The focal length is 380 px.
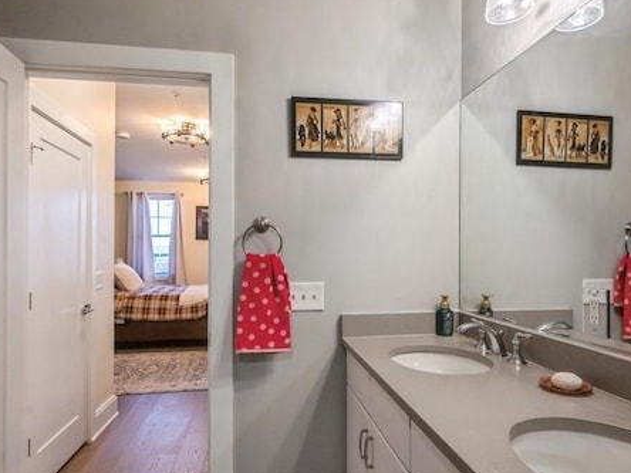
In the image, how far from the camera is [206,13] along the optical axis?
1.64 m

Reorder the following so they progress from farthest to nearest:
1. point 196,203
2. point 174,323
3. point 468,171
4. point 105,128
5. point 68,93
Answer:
1. point 196,203
2. point 174,323
3. point 105,128
4. point 68,93
5. point 468,171

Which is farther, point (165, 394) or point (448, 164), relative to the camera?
point (165, 394)

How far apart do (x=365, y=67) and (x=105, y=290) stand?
7.64 ft

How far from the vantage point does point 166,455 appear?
2.28 m

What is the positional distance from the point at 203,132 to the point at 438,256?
10.9 ft

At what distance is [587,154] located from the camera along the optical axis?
1.23m

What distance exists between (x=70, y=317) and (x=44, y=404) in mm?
494

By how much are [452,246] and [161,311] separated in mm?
4037

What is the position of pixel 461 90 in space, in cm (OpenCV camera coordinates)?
(68, -67, 179)

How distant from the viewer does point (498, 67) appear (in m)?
1.57

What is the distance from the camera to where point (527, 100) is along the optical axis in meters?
1.46

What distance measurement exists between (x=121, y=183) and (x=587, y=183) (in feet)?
24.8

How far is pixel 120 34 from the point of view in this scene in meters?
1.59

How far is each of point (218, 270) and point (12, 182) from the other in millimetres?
812

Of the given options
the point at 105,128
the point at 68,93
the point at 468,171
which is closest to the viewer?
the point at 468,171

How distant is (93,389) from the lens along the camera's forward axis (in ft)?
8.19

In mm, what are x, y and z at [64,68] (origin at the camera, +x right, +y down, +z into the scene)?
(-998, -660, 1569)

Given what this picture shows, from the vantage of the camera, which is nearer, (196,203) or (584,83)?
(584,83)

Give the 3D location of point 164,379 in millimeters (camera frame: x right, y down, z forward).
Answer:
(-1486, 1421, 3639)

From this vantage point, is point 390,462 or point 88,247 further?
point 88,247

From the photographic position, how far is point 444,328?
165 centimetres

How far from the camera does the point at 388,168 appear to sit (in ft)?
5.62
